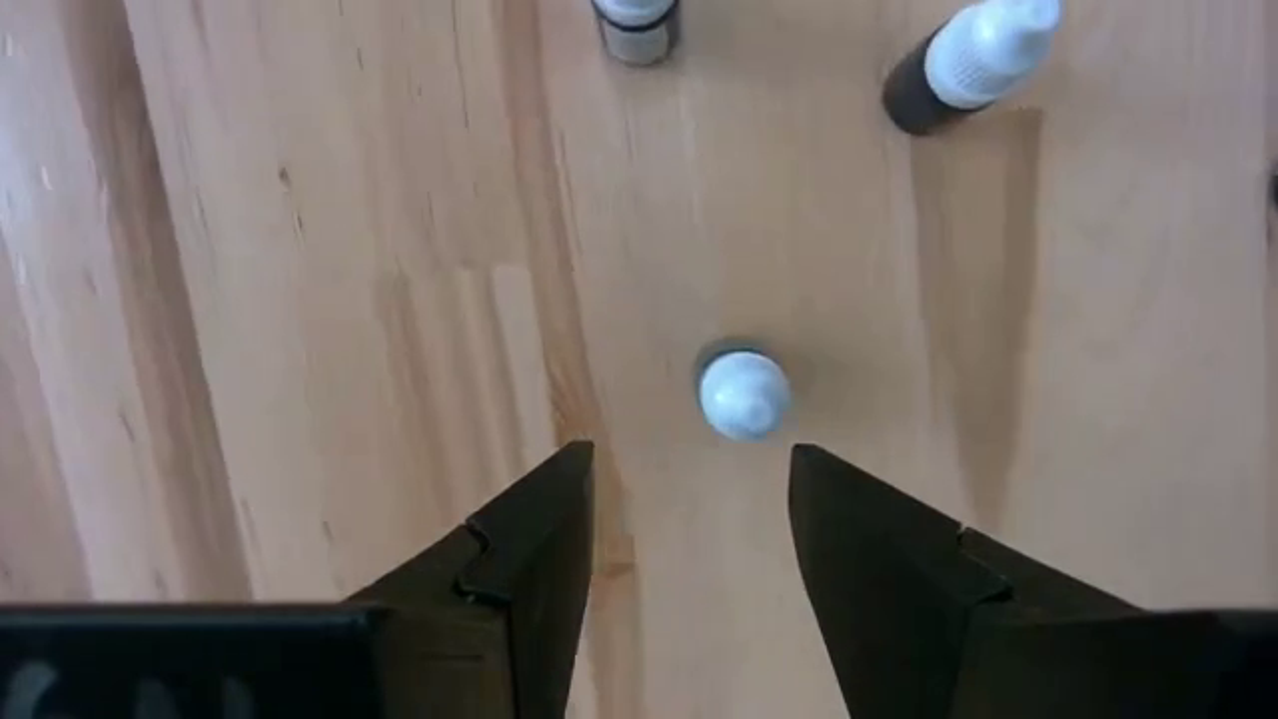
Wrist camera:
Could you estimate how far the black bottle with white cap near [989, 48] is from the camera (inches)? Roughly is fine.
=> 4
